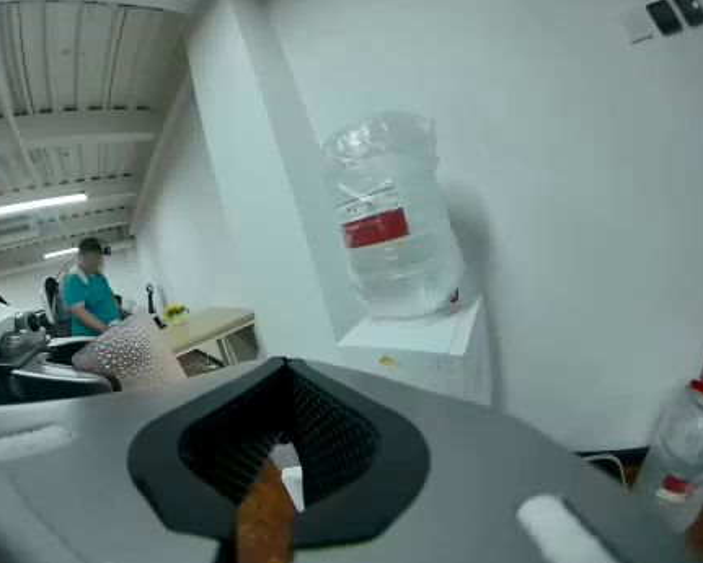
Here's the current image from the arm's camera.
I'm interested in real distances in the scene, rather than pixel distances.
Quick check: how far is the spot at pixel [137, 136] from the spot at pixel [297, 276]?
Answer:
2.705 metres
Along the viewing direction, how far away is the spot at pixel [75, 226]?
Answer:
2.953 metres
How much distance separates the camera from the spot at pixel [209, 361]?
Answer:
2.749 metres
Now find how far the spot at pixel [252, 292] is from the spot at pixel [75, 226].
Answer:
5.397 metres
